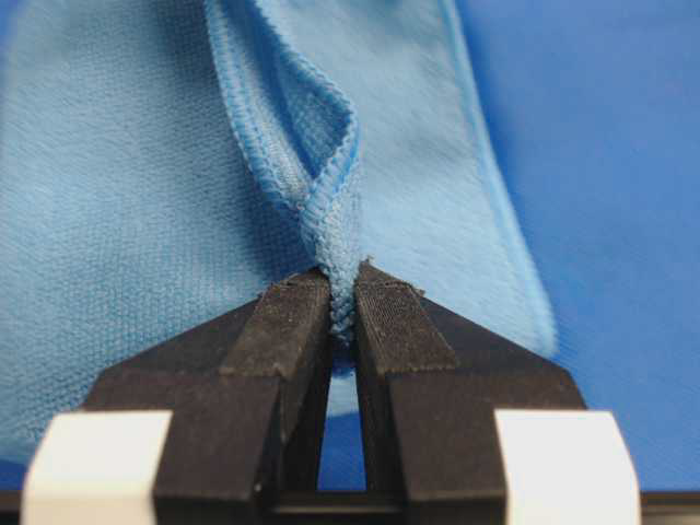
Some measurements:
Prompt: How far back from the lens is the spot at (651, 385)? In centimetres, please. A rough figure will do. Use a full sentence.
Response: Relative to the camera, the spot at (651, 385) sits at a depth of 18 centimetres.

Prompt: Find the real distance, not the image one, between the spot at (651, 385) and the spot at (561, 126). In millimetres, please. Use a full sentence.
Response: Measured point to point, the spot at (651, 385) and the spot at (561, 126) are 77 millimetres apart.

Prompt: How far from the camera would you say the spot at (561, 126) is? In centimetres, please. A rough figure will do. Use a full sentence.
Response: From where the picture was taken, the spot at (561, 126) is about 20 centimetres away.

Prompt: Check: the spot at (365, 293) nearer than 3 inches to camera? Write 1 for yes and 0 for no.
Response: 0

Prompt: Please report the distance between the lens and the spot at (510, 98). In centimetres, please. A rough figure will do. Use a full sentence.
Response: The spot at (510, 98) sits 21 centimetres from the camera.

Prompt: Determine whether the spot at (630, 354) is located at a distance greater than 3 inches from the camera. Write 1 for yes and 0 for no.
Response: 1

